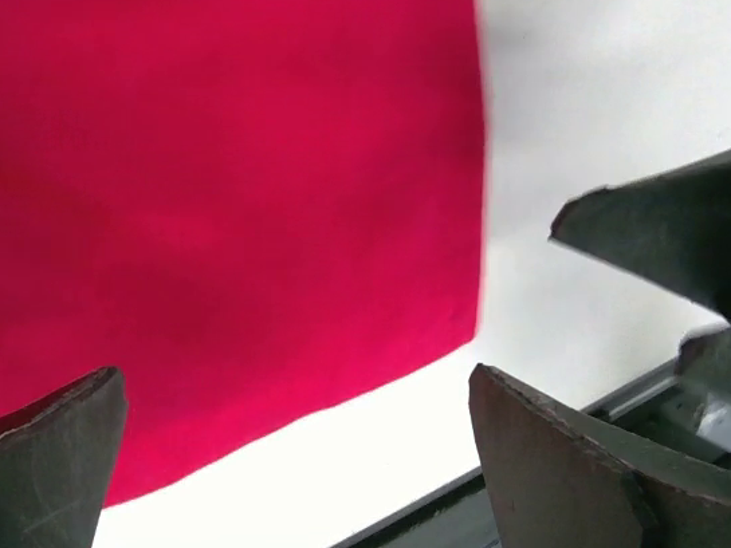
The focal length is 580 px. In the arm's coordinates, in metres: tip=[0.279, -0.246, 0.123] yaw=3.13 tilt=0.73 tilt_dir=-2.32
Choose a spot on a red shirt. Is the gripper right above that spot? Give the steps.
Red shirt: pixel (199, 181)
Spot straight below the gripper: (181, 283)
Error right in the image: about 0.009 m
Error up in the image: about 0.037 m
Image right, in the arm's axes = (cos(yaw), sin(yaw)) = (cos(3.13), sin(3.13)) = (-1.000, 0.012)
Image up, in the arm's axes = (-sin(yaw), cos(yaw)) = (-0.012, -1.000)
Move = error right * image right + error up * image up = 0.009 * (-1.000, 0.012) + 0.037 * (-0.012, -1.000) = (-0.009, -0.037) m
Goal = tip + move = (0.279, -0.246) + (-0.009, -0.037) = (0.270, -0.283) m
Distance to move = sqrt((-0.009)^2 + (-0.037)^2) = 0.038 m
Lined up (within 0.02 m)? 0.038 >= 0.02, so no
